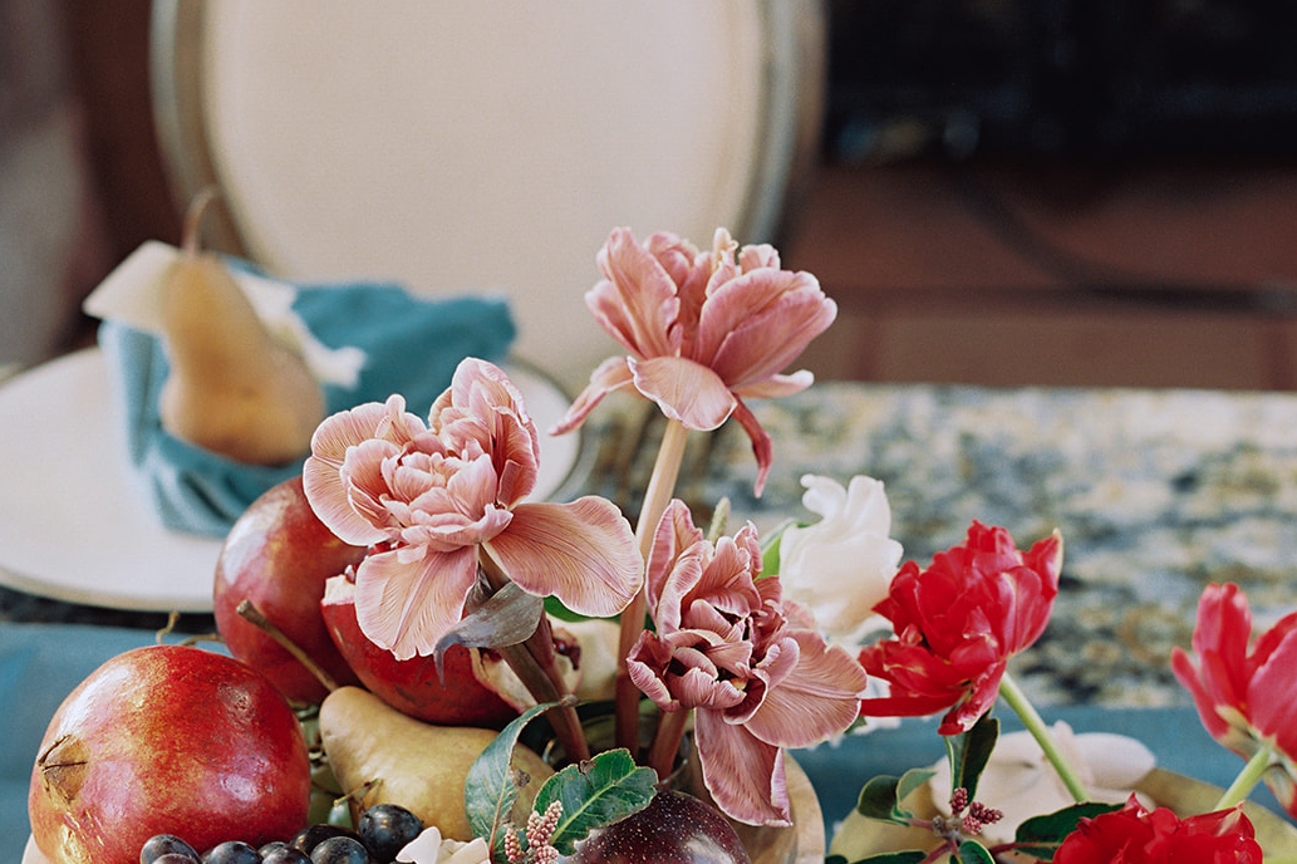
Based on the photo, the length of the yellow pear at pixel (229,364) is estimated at 0.4 feet.
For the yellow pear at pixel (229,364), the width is 0.2 feet.
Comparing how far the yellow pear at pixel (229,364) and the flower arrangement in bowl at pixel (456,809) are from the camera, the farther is the yellow pear.
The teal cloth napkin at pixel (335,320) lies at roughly 4.5 feet from the camera.
